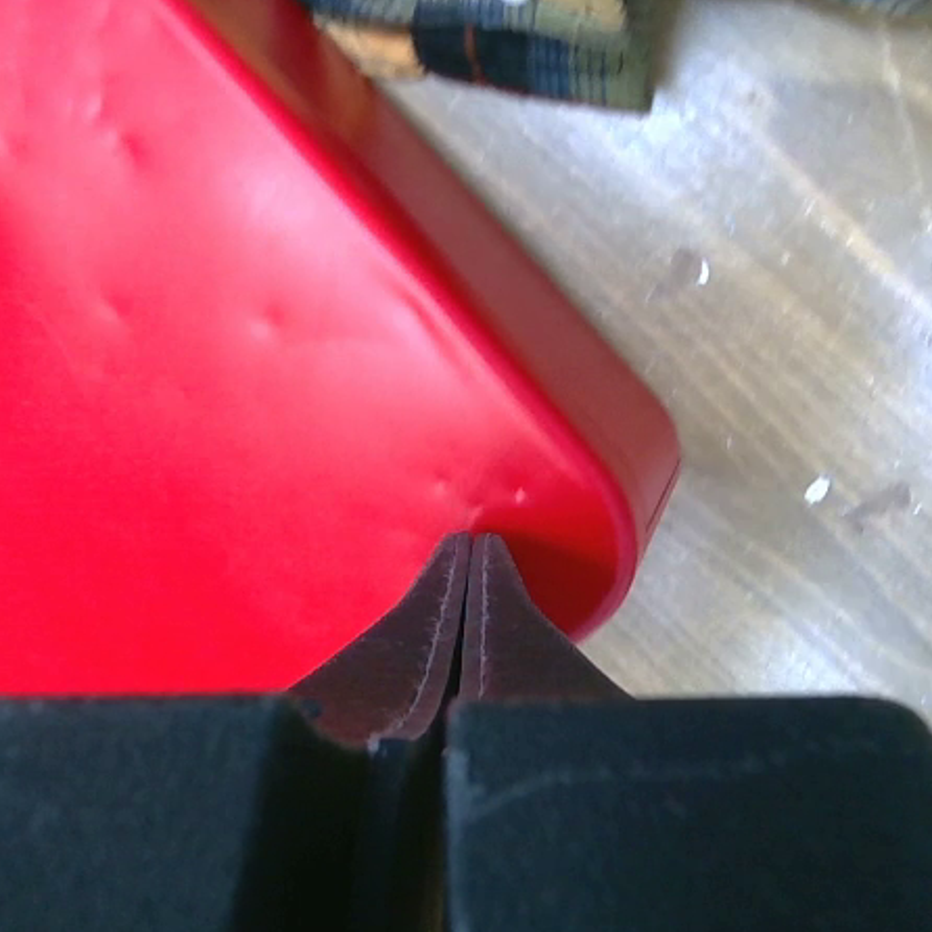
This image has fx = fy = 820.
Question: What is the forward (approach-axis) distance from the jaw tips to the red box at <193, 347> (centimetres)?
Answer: 3.5cm

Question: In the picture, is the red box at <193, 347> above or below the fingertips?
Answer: Above

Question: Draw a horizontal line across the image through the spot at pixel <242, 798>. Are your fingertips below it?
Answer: No

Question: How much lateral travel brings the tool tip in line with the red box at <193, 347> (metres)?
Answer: Left: 0.054m

